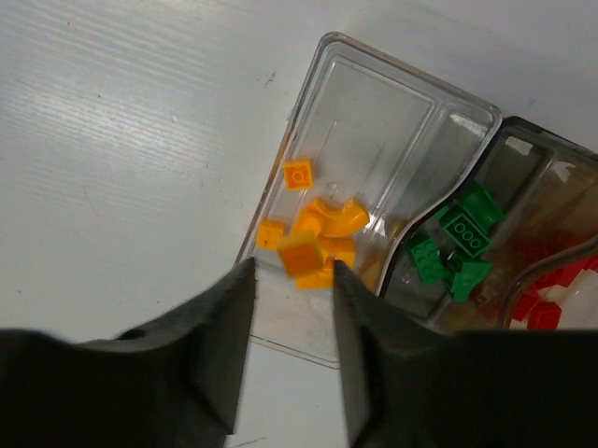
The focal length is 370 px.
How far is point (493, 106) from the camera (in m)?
0.205
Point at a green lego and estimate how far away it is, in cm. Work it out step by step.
Location: (422, 251)
Opposite edges: (414, 264), (437, 252)
Apparent span = sqrt((437 - 414)^2 + (264 - 252)^2) = 26 px
True span ≈ 1.7 cm
Depth = focal length * true span / apparent span = 370 * 1.7 / 26 = 24.2 cm
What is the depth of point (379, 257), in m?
0.252
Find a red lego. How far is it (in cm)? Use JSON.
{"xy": [545, 316], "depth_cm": 26.0}
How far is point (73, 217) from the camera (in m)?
0.246
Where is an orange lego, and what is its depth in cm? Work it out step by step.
Location: (295, 170)
Opposite edges: (296, 161), (299, 189)
Apparent span = sqrt((299 - 296)^2 + (189 - 161)^2) = 28 px
True span ≈ 1.7 cm
Depth = focal length * true span / apparent span = 370 * 1.7 / 28 = 22.5 cm
